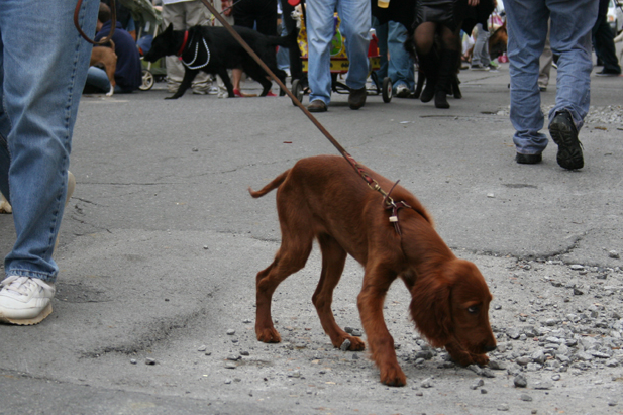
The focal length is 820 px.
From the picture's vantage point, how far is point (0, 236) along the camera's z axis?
4.15 metres

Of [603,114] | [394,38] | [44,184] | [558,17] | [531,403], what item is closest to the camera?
[531,403]

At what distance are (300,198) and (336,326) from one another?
19.5 inches

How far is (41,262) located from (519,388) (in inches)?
67.9

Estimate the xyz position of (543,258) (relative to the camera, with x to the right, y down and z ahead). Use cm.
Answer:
(110, 24, 389)

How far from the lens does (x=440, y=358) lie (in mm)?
2885

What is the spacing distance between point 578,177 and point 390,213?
318cm

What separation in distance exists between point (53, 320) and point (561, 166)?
3.85 metres

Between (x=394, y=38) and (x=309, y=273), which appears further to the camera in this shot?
(x=394, y=38)

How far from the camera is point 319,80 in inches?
324

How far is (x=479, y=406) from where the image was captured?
2.43 m

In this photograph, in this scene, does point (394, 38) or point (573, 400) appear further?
point (394, 38)

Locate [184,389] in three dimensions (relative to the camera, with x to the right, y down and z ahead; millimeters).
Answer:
(-386, 551, 2464)

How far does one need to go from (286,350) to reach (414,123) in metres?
5.01

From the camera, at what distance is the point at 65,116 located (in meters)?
2.98

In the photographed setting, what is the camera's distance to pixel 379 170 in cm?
562

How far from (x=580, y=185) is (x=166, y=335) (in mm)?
3240

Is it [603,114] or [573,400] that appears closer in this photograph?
[573,400]

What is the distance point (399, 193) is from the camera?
276 cm

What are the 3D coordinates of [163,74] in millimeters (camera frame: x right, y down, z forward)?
(-2506, -2249, 13733)

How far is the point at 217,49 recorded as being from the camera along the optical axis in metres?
10.2

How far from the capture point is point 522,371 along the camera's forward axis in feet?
9.01

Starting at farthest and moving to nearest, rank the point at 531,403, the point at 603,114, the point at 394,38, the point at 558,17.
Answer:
the point at 394,38, the point at 603,114, the point at 558,17, the point at 531,403
